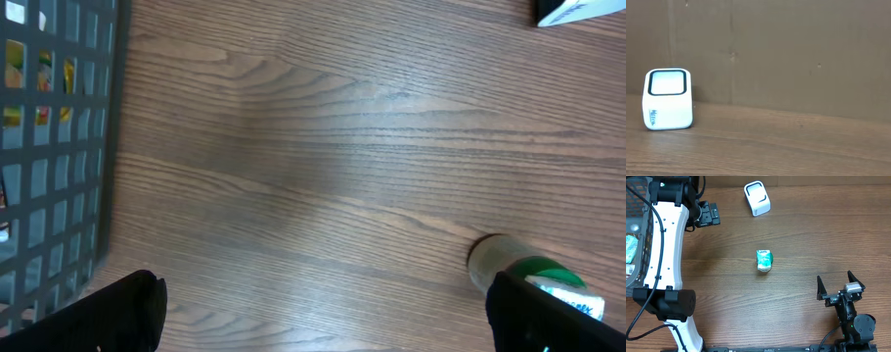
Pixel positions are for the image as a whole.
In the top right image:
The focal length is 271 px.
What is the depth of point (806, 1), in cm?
53.5
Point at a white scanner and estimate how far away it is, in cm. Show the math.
Position in the image: (668, 98)
Endpoints: (642, 100), (692, 97)
Apparent size = sqrt((692 - 642)^2 + (100 - 97)^2) = 50 px
Real size: about 9.0 cm
Distance = focal length * real size / apparent size = 271 * 9.0 / 50 = 48.8 cm
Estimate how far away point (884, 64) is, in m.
0.56
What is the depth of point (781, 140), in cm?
51.0
